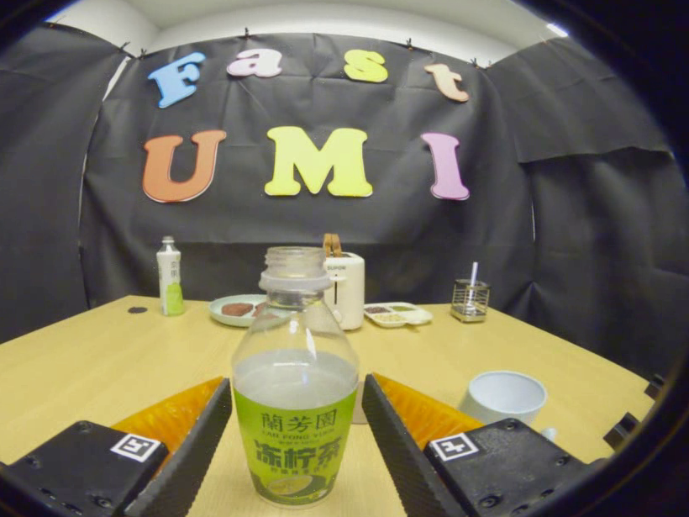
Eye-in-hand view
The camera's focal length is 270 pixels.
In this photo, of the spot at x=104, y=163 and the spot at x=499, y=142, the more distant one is the spot at x=499, y=142.
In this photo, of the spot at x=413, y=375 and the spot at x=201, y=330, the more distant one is the spot at x=201, y=330.
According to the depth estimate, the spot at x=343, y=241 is 825 millimeters from the camera.
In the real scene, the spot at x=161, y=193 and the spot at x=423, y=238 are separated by 888 millimeters, point to point.
